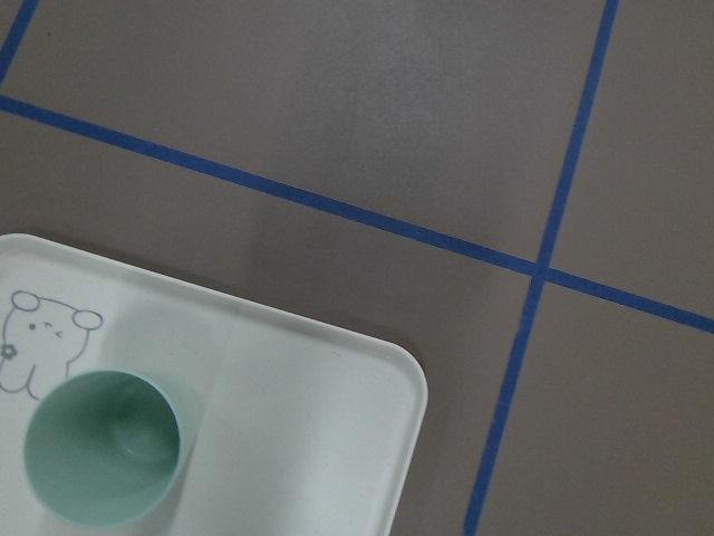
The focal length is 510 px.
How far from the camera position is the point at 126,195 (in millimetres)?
349

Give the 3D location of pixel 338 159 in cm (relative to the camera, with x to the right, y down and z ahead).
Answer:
(-1.3, -7.6, 36.5)

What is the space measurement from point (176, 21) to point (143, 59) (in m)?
0.037

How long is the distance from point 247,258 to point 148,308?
0.234 ft

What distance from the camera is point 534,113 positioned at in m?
0.382

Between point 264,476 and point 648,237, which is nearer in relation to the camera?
point 264,476

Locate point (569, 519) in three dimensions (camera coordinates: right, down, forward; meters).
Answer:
(0.144, 0.172, 0.349)

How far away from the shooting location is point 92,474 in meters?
0.285

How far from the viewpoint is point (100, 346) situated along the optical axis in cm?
33.3

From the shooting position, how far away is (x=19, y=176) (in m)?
0.344

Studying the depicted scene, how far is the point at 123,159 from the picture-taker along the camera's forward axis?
35.1 centimetres

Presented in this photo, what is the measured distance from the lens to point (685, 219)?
381mm

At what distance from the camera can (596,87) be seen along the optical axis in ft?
1.273

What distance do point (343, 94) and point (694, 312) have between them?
0.300m

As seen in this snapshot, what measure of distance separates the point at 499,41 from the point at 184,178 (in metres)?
0.252

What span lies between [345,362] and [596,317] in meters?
0.182

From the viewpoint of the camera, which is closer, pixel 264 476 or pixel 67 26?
pixel 264 476

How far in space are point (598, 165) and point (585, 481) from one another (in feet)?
0.739

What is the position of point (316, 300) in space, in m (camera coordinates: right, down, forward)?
(-0.028, 0.024, 0.351)

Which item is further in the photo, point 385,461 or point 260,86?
point 260,86

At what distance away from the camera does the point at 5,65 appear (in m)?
0.352
